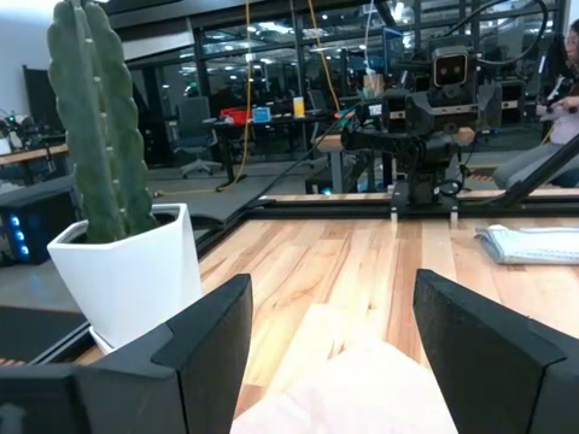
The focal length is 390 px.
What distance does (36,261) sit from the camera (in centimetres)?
297.1

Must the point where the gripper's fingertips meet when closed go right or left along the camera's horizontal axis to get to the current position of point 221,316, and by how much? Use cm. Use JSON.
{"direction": "left", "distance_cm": 2.5}

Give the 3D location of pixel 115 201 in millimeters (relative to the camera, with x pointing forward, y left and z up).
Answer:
(388, 173, 15)

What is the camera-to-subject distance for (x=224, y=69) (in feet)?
14.875

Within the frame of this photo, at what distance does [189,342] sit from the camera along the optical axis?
0.066 metres

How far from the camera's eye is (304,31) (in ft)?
13.624

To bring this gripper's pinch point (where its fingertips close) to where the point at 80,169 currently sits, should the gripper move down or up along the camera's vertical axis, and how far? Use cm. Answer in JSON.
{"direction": "up", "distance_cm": 6.7}

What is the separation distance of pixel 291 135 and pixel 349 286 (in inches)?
152.52

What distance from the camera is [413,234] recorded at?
67.0 cm

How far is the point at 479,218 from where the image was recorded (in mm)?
703

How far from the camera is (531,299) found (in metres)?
0.442

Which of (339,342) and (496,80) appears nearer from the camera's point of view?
(339,342)

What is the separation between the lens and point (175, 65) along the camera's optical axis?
463.9 centimetres

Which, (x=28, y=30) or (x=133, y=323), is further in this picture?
(x=28, y=30)

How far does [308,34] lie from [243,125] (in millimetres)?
1192

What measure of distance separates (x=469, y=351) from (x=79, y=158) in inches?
15.61

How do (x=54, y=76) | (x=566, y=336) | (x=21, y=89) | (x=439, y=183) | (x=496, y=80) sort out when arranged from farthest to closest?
(x=21, y=89)
(x=439, y=183)
(x=496, y=80)
(x=54, y=76)
(x=566, y=336)

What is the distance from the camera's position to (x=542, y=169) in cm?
65.6

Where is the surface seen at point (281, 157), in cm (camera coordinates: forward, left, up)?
(437.8, 8.5, 66.7)

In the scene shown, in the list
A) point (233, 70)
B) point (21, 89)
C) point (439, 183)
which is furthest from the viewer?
point (233, 70)

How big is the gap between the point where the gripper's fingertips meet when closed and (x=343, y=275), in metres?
0.450

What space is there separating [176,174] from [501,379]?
510.3 cm

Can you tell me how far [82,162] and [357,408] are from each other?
1.112 feet

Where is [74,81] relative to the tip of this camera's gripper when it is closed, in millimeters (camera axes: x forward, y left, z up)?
(241, 204, 142)

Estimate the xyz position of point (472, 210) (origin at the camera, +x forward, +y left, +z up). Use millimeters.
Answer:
(710, -336, 12)

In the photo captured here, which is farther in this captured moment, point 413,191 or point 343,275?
point 413,191

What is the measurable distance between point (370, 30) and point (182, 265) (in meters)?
4.086
